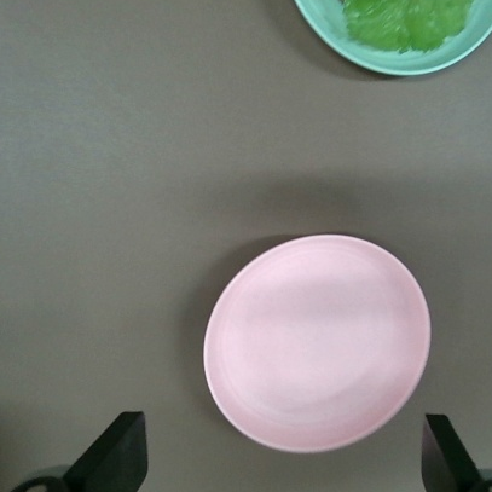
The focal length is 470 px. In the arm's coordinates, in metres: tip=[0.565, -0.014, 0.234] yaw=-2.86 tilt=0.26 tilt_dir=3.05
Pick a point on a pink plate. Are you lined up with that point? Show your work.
Pink plate: pixel (318, 335)
Going straight down, the gripper lands at: (234, 294)
Offset right in the image ≈ 0.074 m
Offset up in the image ≈ -0.047 m
Image right, in the arm's axes = (cos(yaw), sin(yaw)) = (cos(-2.86), sin(-2.86)) = (-0.961, -0.278)
Image up, in the arm's axes = (-sin(yaw), cos(yaw)) = (0.278, -0.961)
Move = offset right * image right + offset up * image up = 0.074 * (-0.961, -0.278) + (-0.047) * (0.278, -0.961) = (-0.084, 0.025) m
Goal = tip + move = (0.565, -0.014) + (-0.084, 0.025) = (0.481, 0.011) m
Length of the move = sqrt((-0.084)^2 + 0.025^2) = 0.088 m
Lined up (within 0.02 m)? 0.088 >= 0.02, so no
